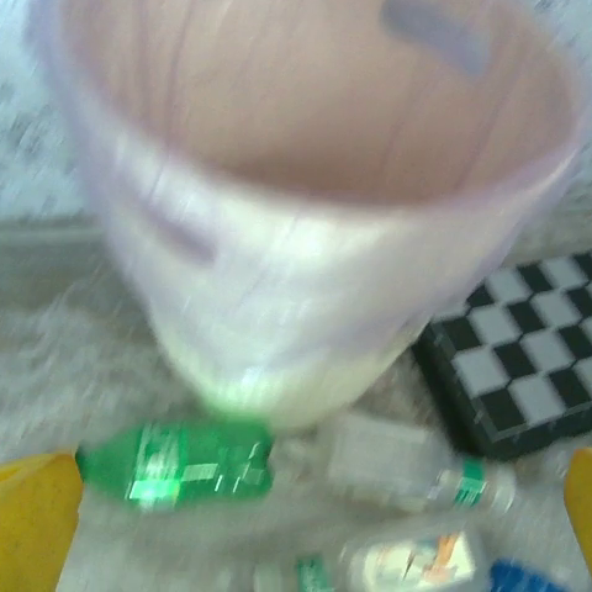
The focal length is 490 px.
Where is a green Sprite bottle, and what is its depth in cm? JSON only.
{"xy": [154, 468], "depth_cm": 33.6}
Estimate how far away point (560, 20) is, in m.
0.45
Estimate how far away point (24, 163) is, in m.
0.46
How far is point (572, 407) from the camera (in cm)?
44.1
